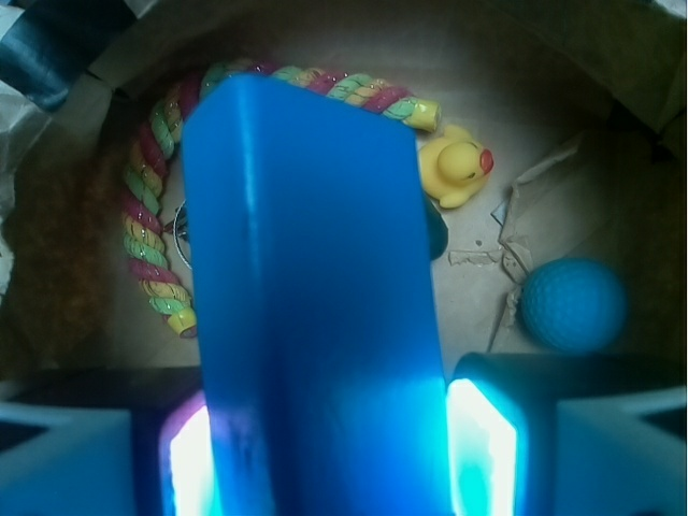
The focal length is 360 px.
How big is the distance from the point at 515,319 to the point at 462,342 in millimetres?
27

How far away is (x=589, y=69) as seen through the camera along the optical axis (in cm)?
10.7

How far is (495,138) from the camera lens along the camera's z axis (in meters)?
0.163

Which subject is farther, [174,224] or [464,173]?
[174,224]

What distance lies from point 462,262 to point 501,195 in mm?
37

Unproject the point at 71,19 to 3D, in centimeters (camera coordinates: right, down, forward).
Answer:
(-6.5, -6.2, 8.2)

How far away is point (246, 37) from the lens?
146 millimetres

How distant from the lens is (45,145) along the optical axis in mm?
133

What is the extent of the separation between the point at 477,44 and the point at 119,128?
0.167 m

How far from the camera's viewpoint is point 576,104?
151 mm

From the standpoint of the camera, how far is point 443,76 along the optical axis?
159 millimetres

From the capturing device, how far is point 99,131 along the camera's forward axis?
15.5cm

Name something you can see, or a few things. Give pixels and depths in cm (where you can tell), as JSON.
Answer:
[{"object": "blue block", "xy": [313, 291]}, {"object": "yellow duck", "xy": [457, 163], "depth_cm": 13.9}, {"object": "blue ball", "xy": [572, 304], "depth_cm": 13.5}, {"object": "multicoloured rope", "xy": [152, 215]}]

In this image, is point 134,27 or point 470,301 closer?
point 134,27

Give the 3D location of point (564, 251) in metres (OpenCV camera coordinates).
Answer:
(0.111, -0.006, 0.160)

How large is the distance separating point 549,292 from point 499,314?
0.030m

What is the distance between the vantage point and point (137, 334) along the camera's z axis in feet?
0.581
